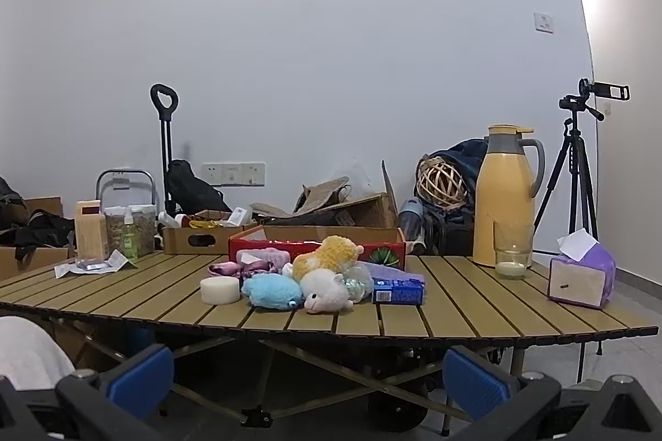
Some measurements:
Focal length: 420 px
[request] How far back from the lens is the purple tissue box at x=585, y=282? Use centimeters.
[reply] about 53.4 cm
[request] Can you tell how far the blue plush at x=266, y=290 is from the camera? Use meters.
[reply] about 0.570 m
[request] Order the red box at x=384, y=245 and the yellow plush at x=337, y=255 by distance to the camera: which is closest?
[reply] the yellow plush
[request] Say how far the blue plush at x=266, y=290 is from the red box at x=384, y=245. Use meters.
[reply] about 0.253 m
